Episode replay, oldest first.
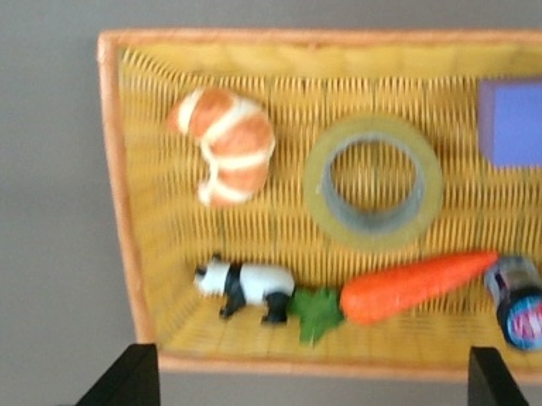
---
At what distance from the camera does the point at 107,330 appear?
The point at 107,330 sits about 0.573 m away.

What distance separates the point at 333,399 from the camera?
Its depth is about 0.552 m.

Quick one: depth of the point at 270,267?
Estimated at 0.502 m.

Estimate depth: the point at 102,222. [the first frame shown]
I'd estimate 0.539 m.

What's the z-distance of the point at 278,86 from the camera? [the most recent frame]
I'd say 0.470 m.

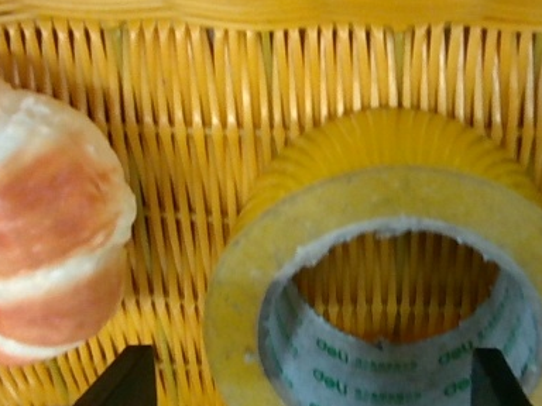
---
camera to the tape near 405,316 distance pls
0.204 m, roughly.

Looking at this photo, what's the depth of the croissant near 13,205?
Roughly 0.150 m.

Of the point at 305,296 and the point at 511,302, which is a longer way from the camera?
The point at 305,296 lies farther out.

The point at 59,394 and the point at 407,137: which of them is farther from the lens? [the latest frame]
The point at 59,394 is further.

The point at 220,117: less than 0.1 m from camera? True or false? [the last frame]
False.

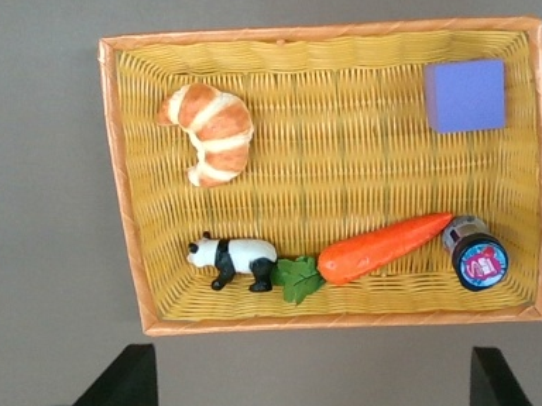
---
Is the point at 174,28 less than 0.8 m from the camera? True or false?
True.

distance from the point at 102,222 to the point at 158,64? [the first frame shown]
It comes to 0.168 m.

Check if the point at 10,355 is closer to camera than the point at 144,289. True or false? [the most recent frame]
False.

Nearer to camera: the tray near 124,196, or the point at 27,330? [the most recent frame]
Pretty sure it's the tray near 124,196.

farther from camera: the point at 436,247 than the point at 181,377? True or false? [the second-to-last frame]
False.

